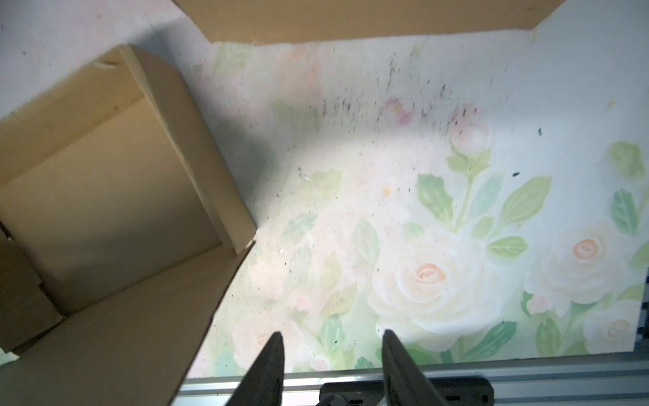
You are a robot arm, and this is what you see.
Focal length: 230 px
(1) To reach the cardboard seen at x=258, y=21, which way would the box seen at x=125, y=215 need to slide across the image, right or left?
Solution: right
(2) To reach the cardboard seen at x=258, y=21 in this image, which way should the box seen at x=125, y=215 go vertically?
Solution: up
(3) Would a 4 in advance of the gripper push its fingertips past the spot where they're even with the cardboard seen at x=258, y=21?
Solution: No.
